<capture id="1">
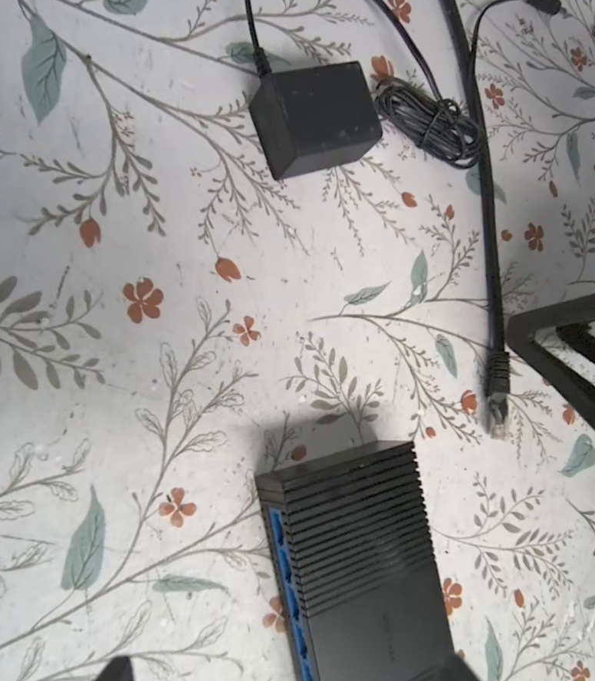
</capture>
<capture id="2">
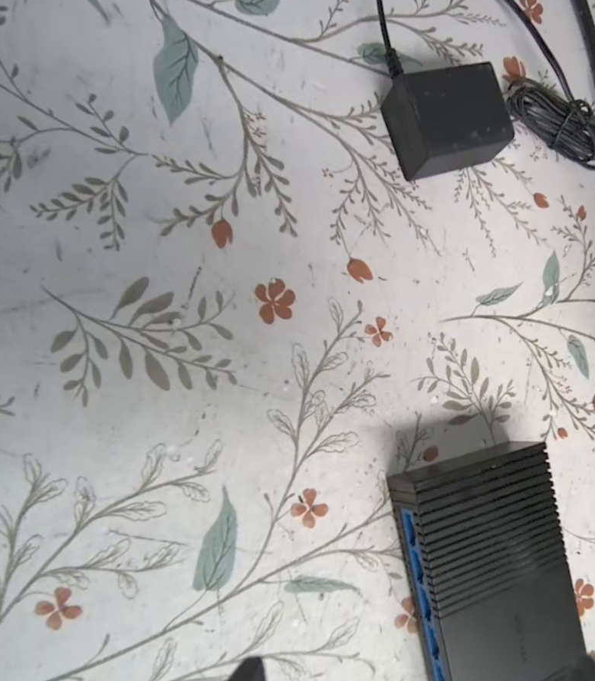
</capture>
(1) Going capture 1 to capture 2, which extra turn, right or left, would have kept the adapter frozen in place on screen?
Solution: Right
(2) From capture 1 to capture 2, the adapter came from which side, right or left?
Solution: Left
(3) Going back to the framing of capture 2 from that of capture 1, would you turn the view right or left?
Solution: Left
